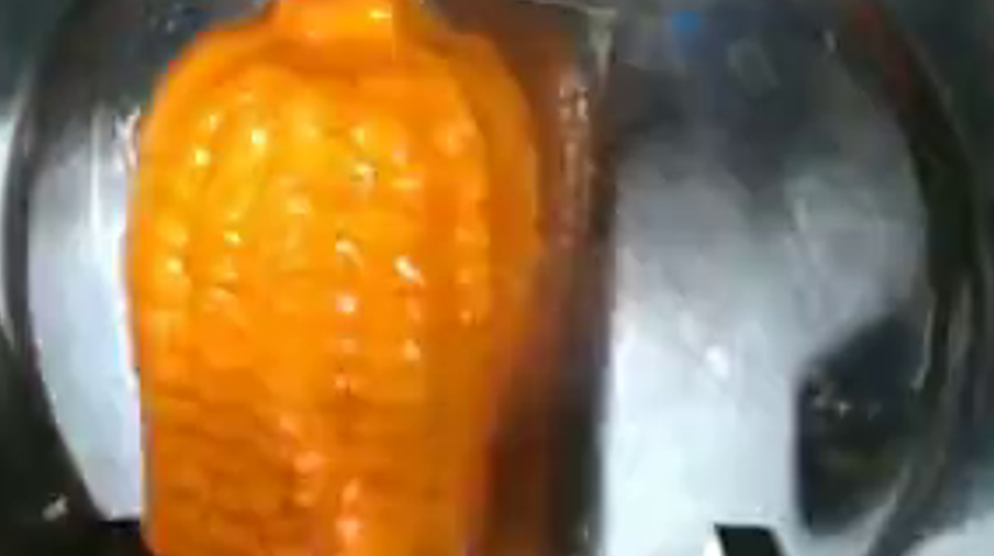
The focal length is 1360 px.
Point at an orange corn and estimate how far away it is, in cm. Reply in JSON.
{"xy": [330, 365], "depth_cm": 13.9}
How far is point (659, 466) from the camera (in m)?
0.176
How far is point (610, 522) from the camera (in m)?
0.178
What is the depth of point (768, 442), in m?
0.173
